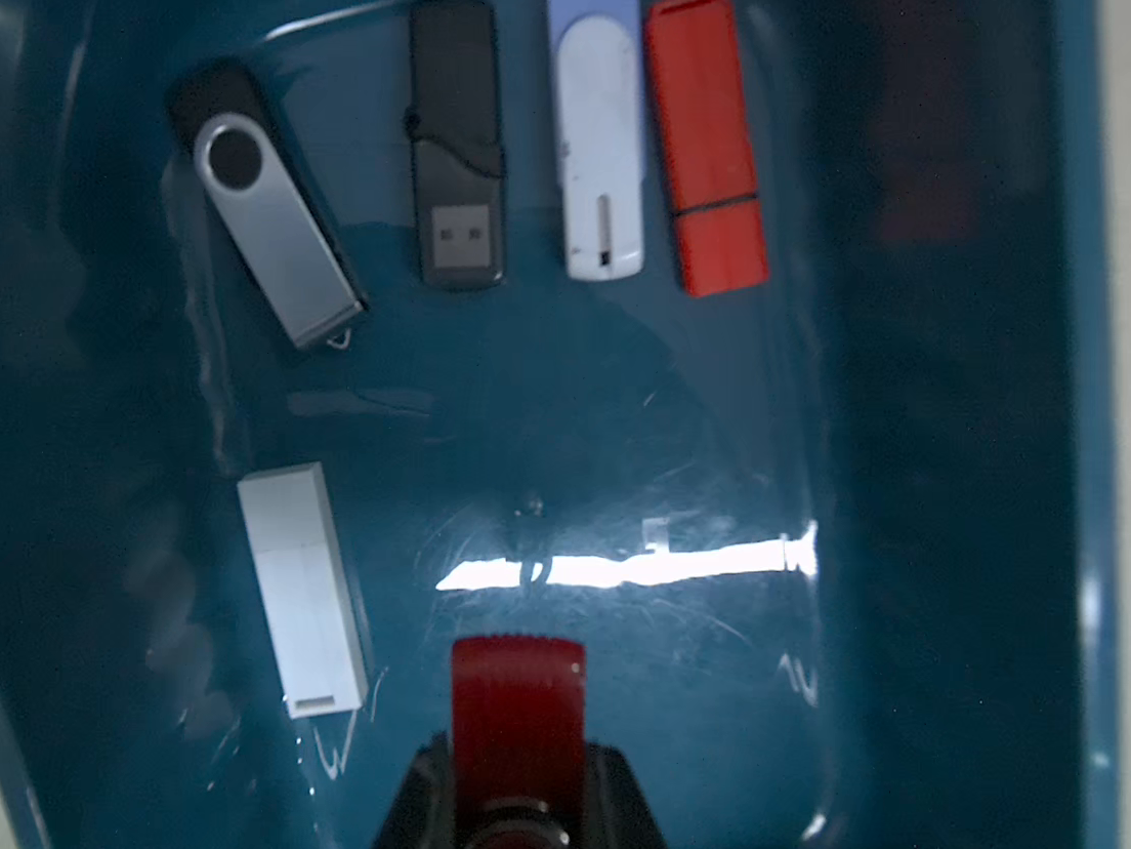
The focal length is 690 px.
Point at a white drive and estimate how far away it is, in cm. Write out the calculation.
Position in the image: (306, 589)
Edge pixels: (280, 469), (334, 713)
Span in pixels = √((334 - 280)² + (713 - 469)²) = 250 px
Physical span ≈ 5.6 cm
Distance = focal length · physical span / span in pixels = 690 · 5.6 / 250 = 15.5 cm
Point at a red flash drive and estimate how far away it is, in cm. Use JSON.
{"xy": [517, 700], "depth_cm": 8.0}
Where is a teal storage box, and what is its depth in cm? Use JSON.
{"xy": [966, 435], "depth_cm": 11.1}
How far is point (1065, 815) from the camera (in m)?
0.103
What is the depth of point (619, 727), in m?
0.170
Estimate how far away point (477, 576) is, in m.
0.164
